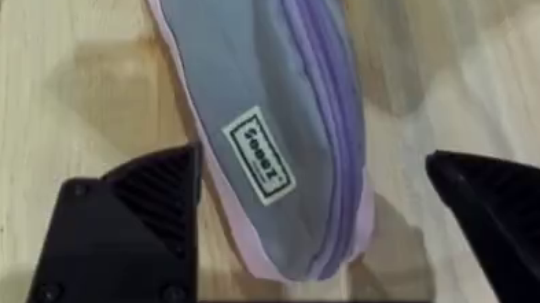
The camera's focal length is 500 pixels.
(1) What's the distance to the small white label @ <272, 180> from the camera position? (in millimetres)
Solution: 204 millimetres
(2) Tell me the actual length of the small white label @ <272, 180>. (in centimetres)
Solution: 3.8 centimetres
